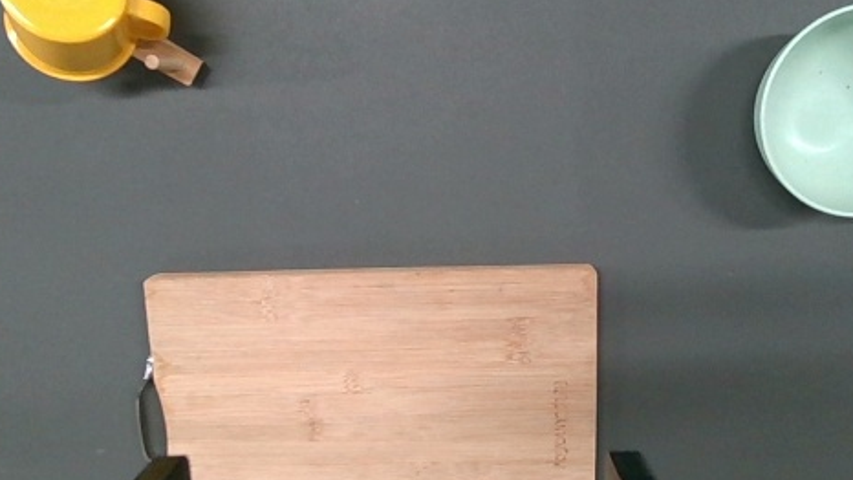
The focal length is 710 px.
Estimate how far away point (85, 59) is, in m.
0.43
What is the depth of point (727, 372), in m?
0.54
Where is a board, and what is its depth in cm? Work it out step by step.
Position in the image: (365, 416)
Edges: (165, 422), (596, 415)
Span in pixels = √((596 − 165)² + (422 − 415)²) = 431 px
Actual span ≈ 32.6 cm
Distance from the camera = focal length × actual span / span in pixels = 710 × 32.6 / 431 = 53.7 cm
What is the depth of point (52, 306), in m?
0.54
